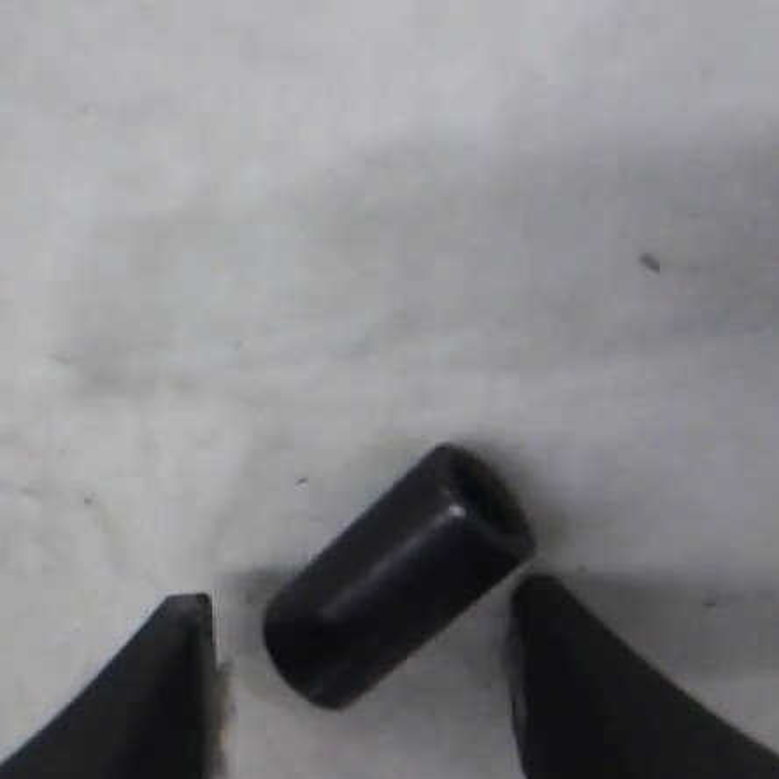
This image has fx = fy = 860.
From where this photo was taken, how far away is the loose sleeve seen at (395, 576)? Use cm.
10.4 cm
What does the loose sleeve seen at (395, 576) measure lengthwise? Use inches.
1.5 in
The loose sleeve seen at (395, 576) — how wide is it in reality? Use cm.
1.7 cm
